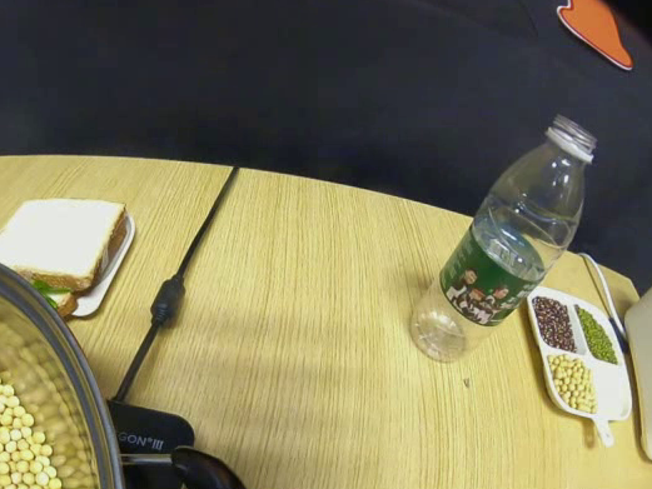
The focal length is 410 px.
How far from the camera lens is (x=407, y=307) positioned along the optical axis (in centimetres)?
35.6

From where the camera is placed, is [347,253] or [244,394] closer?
[244,394]

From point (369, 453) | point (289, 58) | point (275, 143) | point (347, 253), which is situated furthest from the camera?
point (275, 143)

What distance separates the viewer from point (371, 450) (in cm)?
24.0

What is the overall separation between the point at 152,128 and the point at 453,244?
423 millimetres

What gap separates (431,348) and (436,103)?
351 mm

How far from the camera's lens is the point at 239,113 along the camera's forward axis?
502 millimetres

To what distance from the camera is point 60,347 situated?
4.34 inches

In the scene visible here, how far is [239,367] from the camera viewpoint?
26.5cm

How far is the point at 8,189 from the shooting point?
369 mm

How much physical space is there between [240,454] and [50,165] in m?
0.456

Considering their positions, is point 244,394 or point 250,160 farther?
point 250,160

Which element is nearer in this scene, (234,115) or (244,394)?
(244,394)

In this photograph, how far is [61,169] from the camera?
1.373 feet

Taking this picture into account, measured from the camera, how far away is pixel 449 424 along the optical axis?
0.271 m

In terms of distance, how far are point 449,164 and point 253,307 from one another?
384mm

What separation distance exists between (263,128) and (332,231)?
20.7 centimetres

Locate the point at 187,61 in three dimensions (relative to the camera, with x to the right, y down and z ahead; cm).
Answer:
(-14.3, -27.0, 44.4)

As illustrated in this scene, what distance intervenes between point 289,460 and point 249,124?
0.453 metres

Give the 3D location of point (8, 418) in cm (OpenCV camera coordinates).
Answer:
(-15.4, 9.7, 13.4)

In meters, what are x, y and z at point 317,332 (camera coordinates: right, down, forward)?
(-0.005, 0.076, 0.308)

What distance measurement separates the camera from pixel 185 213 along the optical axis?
1.272ft

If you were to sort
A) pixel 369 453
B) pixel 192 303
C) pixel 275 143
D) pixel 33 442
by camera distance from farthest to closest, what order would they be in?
pixel 275 143, pixel 192 303, pixel 369 453, pixel 33 442
